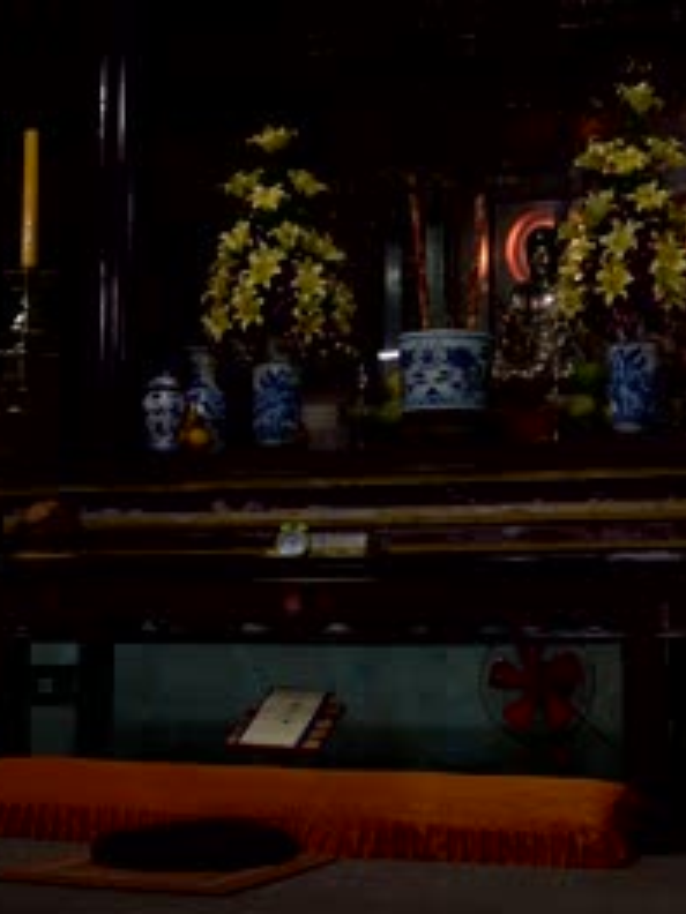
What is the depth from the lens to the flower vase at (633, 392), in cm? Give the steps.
Edge pixels: (634, 341), (632, 433)
Physical span across the view ≈ 21.6 cm
Apparent span = √((634 − 632)² + (433 − 341)²) = 92 px
Focal length ≈ 1610 px
Distance from the camera = focal length × physical span ÷ apparent span = 1610 × 21.6 ÷ 92 = 378.0 cm
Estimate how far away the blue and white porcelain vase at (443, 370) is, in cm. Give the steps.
Edge pixels: (398, 362), (488, 362)
Physical span across the view ≈ 21.5 cm
Apparent span = 488 − 398 = 90 px
Distance from the camera = focal length × physical span ÷ apparent span = 1610 × 21.5 ÷ 90 = 384.6 cm
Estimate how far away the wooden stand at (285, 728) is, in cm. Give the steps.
Edge pixels: (226, 744), (344, 707)
Physical span across the view ≈ 24.4 cm
Apparent span = √((344 − 226)² + (744 − 707)²) = 124 px
Distance from the camera = focal length × physical span ÷ apparent span = 1610 × 24.4 ÷ 124 = 316.8 cm
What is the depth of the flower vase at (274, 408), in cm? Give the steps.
Edge pixels: (276, 361), (276, 446)
Physical span across the view ≈ 21.7 cm
Apparent span = 446 − 361 = 85 px
Distance from the camera = focal length × physical span ÷ apparent span = 1610 × 21.7 ÷ 85 = 411.0 cm
